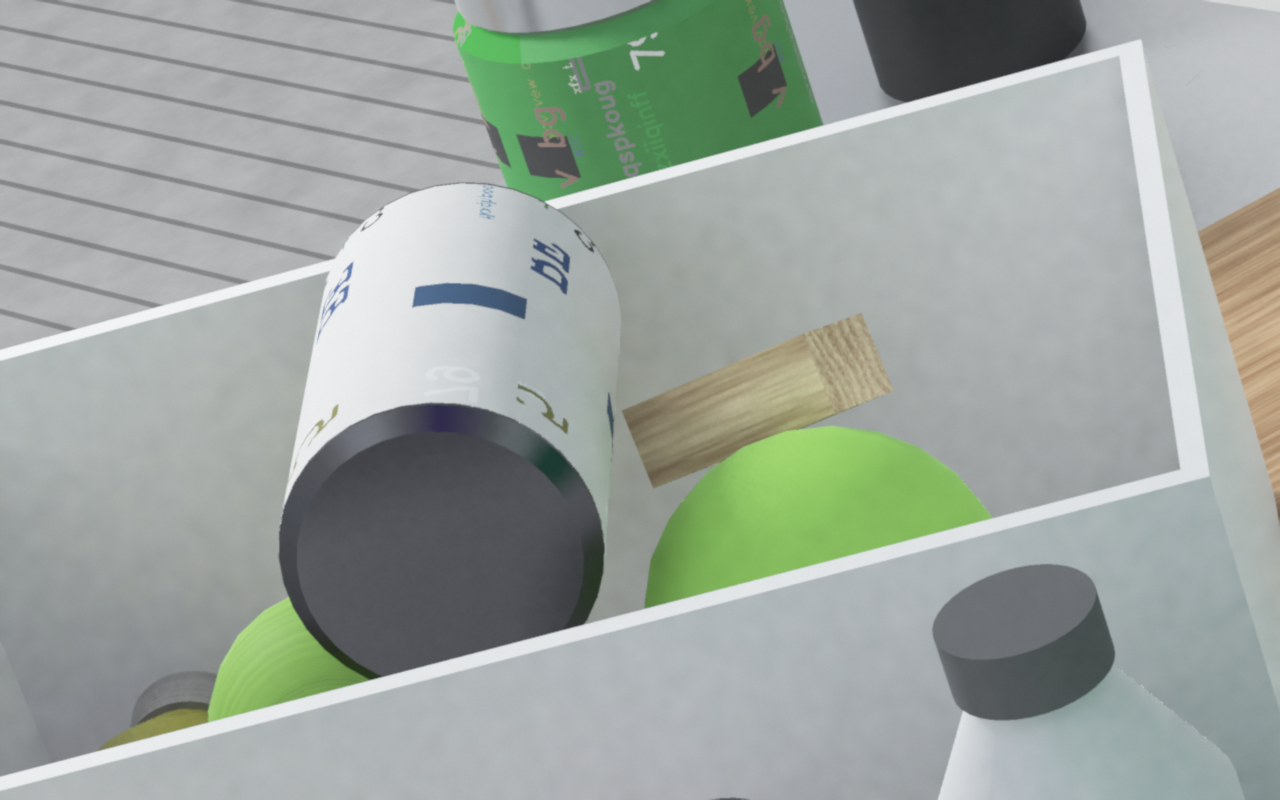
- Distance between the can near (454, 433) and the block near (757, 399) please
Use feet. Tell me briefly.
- About 0.3 ft apart.
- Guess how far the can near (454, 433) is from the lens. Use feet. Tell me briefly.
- Roughly 3.7 ft.
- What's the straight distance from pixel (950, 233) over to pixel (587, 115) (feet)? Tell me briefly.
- About 0.5 ft.
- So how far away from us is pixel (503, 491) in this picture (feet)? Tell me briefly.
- It's about 3.7 ft away.
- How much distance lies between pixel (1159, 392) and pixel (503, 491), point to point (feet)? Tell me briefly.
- 0.7 ft
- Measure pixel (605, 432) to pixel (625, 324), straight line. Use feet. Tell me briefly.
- I'd say 0.4 ft.
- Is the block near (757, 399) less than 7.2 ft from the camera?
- yep
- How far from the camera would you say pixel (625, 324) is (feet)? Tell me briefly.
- The camera is 4.2 ft from pixel (625, 324).
